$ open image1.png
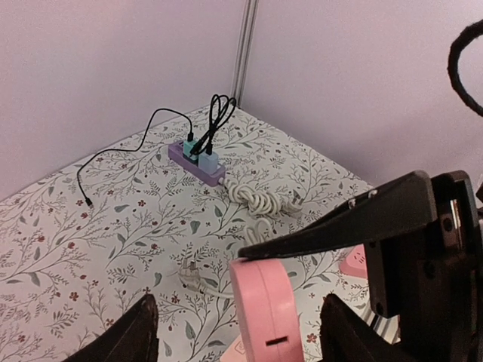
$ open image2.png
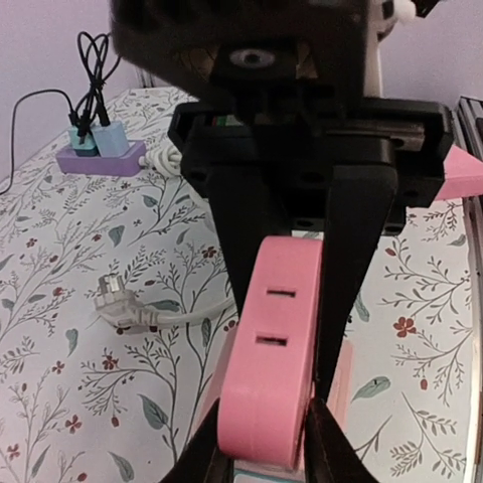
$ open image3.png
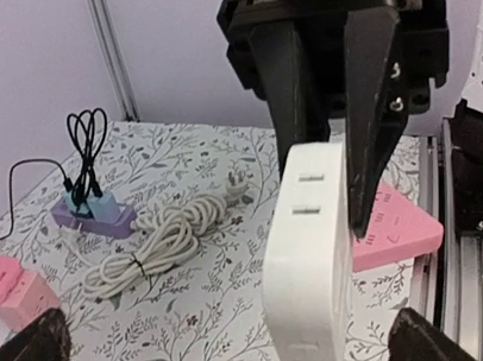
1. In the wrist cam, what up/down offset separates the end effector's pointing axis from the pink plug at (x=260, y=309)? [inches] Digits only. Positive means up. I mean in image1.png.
0.7
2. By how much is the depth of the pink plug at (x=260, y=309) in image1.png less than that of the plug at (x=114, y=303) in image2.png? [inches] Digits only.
6.8
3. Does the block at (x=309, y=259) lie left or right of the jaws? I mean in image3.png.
right
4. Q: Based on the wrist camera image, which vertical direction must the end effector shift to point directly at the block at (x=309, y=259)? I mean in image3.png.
up
